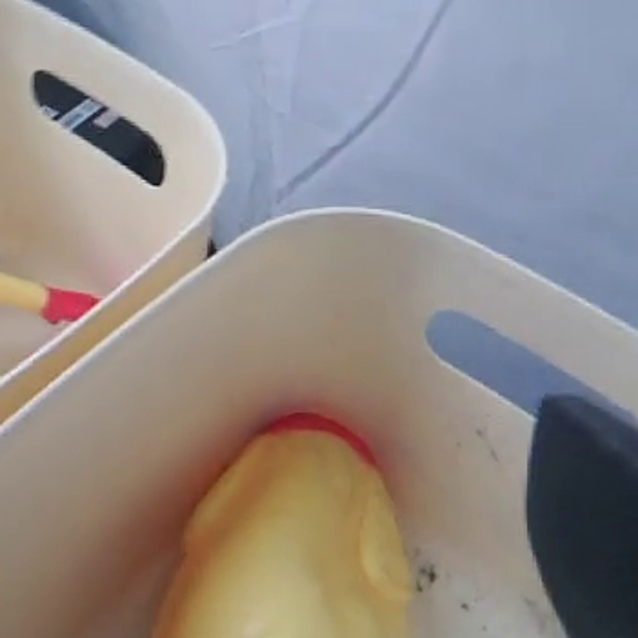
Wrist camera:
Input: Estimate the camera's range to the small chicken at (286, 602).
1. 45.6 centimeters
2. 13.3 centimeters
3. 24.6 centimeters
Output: 3
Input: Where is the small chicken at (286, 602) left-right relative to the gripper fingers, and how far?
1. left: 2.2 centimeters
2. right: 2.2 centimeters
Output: 2
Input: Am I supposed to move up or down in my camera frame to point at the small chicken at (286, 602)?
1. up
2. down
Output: 2
